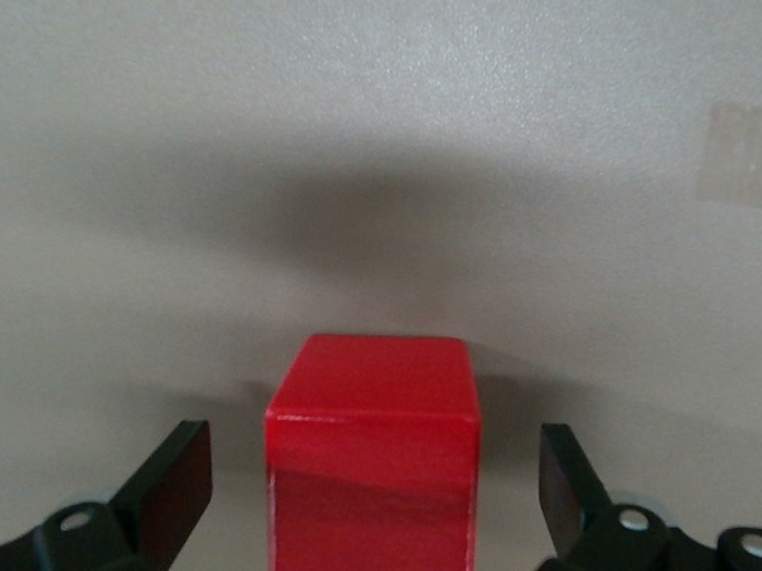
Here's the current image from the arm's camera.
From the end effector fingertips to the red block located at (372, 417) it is 1.5 inches.
